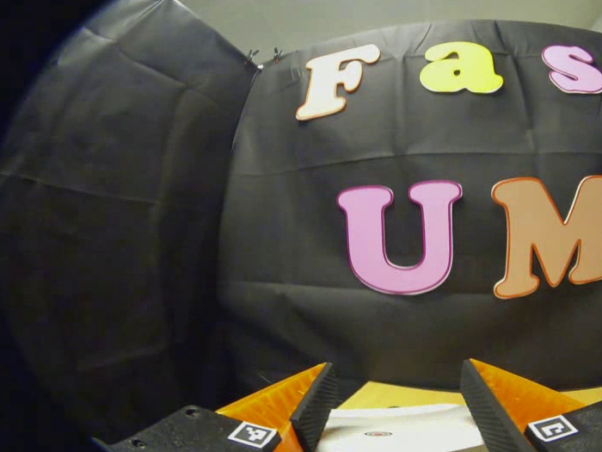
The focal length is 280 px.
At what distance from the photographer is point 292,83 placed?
2.704 feet

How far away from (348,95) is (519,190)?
55.7cm

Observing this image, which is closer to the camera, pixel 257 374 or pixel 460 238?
pixel 460 238

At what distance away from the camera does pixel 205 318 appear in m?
0.761

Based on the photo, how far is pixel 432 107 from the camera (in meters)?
0.579

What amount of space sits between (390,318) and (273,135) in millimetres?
699

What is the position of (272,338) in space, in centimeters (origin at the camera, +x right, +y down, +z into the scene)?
(-11.3, 39.0, 79.1)

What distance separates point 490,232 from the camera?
1.610 feet

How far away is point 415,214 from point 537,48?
69.0 cm

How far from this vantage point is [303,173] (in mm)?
768

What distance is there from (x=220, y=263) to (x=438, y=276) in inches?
25.53

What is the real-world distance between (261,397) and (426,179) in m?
0.614

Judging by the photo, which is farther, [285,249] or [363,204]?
[285,249]

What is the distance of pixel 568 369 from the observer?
1.108 feet

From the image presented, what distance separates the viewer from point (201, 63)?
0.642 meters

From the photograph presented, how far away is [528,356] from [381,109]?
84.9 cm

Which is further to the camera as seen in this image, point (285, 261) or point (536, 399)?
point (285, 261)

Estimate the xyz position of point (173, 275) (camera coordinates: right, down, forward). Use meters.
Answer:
(-0.351, 0.139, 0.661)

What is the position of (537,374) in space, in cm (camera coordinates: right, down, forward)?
(55.9, 44.8, 39.4)

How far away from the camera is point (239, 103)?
0.862 meters

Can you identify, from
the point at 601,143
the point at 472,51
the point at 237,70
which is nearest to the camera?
the point at 601,143

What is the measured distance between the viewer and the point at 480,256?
505 mm

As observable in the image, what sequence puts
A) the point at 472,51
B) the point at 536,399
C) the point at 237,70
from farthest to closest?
1. the point at 237,70
2. the point at 472,51
3. the point at 536,399
